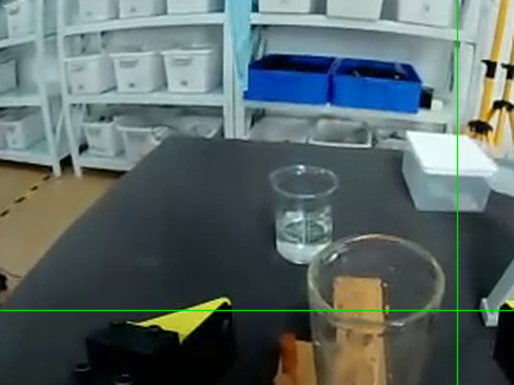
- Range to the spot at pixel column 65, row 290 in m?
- 0.34 m
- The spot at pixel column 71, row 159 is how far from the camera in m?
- 2.60 m
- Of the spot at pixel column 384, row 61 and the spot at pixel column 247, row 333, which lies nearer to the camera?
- the spot at pixel column 247, row 333
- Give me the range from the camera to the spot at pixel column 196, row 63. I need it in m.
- 1.83 m
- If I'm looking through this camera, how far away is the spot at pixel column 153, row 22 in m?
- 1.76 m
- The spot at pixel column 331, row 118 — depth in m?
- 2.11 m
